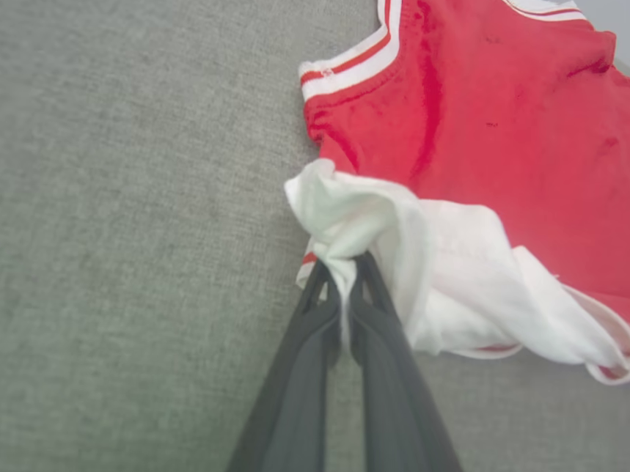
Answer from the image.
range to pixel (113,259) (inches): 4.8
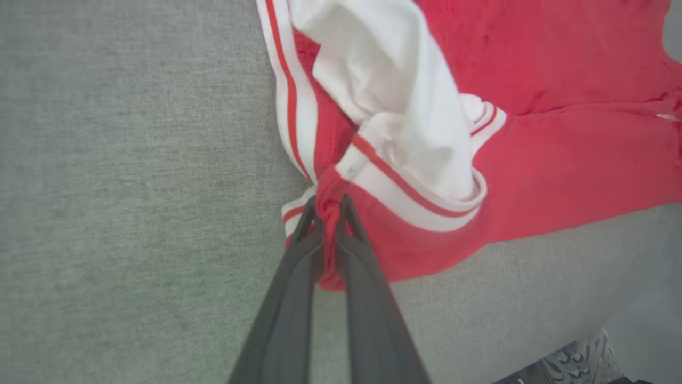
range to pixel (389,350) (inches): 2.1
